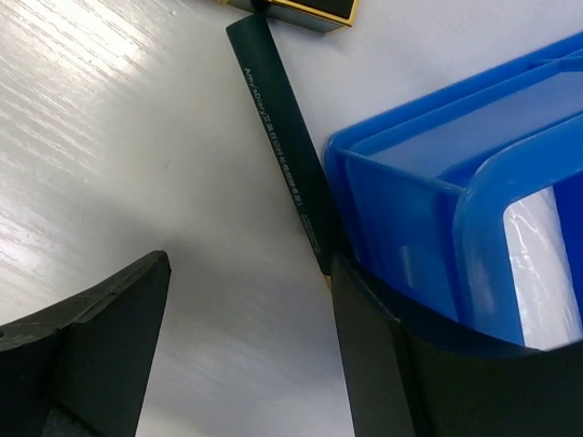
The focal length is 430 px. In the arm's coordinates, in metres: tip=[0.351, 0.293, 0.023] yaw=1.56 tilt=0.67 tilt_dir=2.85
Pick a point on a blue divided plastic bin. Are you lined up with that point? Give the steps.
Blue divided plastic bin: pixel (425, 175)
Where the gripper would land if it went straight down: (244, 253)
Offset right in the picture ≈ 0.035 m
Offset up in the picture ≈ 0.037 m
Picture right, in the arm's axes = (cos(yaw), sin(yaw)) = (cos(1.56), sin(1.56)) = (0.011, 1.000)
Picture up, in the arm's axes = (-sin(yaw), cos(yaw)) = (-1.000, 0.011)
Move = offset right × picture right + offset up × picture up = 0.035 × (0.011, 1.000) + 0.037 × (-1.000, 0.011) = (-0.037, 0.035) m
Goal = tip + move = (0.351, 0.293) + (-0.037, 0.035) = (0.314, 0.328) m
Length of the move = √((-0.037)² + 0.035²) = 0.051 m
Lined up (within 0.02 m)? 0.051 ≥ 0.02, so no
